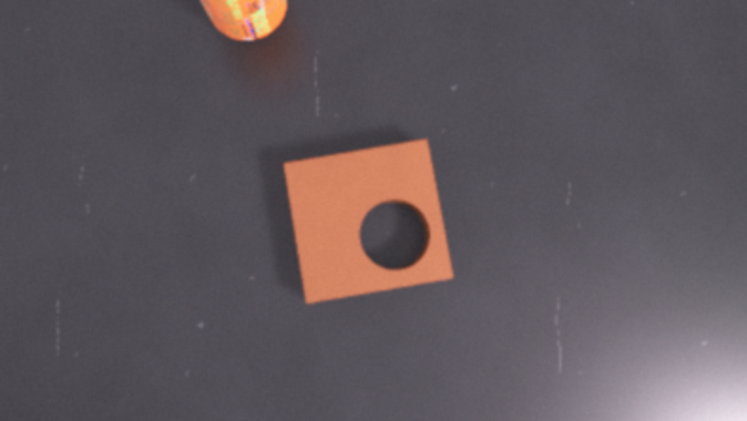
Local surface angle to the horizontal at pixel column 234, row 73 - 0 deg
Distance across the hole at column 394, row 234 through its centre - 4.4 cm
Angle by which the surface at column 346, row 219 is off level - 0 deg
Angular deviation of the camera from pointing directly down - 4 deg
